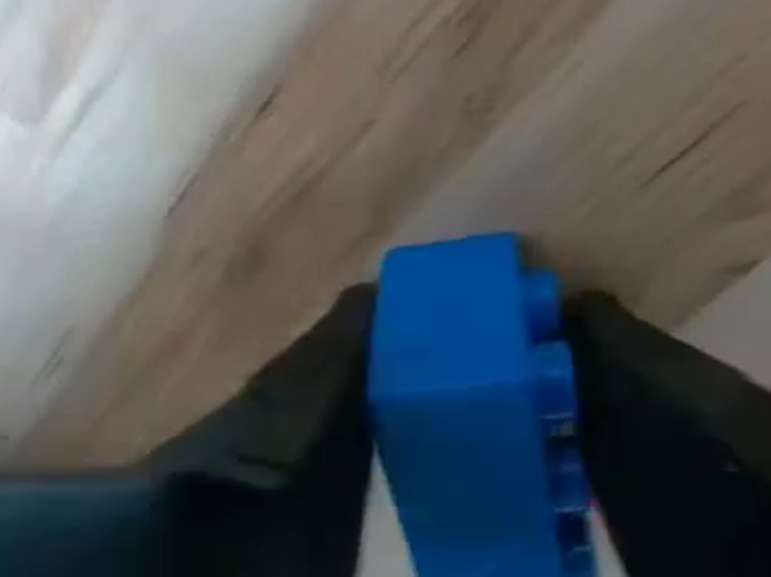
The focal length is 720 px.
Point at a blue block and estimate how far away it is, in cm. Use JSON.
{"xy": [472, 395], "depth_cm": 8.1}
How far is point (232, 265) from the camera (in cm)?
10.6
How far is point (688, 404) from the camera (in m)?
0.069
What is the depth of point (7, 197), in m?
0.102
